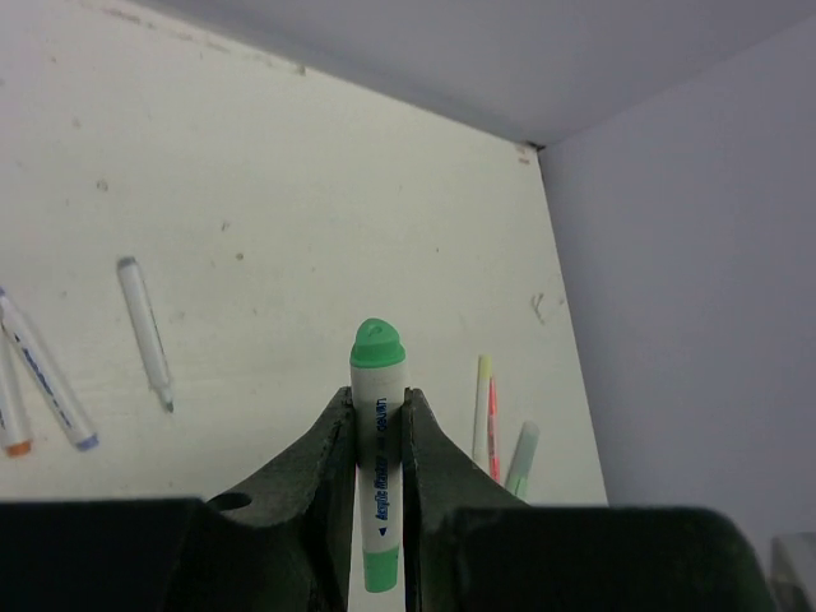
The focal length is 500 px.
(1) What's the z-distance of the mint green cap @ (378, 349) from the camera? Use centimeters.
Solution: ~11.8 centimeters
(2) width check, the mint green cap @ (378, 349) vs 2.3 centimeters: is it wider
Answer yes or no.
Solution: no
